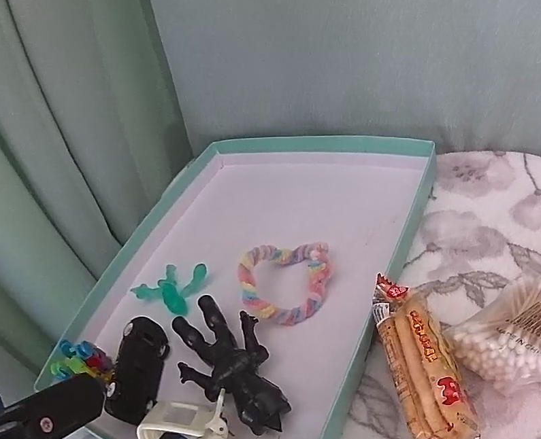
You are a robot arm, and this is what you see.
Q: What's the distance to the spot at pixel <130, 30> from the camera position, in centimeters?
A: Maybe 37cm.
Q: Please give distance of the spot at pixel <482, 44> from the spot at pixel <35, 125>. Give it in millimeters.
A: Roughly 350mm in a straight line.
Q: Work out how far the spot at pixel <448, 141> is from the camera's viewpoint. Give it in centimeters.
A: 34cm.
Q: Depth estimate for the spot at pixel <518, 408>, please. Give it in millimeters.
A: Roughly 170mm.
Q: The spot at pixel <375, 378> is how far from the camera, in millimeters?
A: Its depth is about 215mm.
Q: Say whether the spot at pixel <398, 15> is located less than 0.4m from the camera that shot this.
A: yes
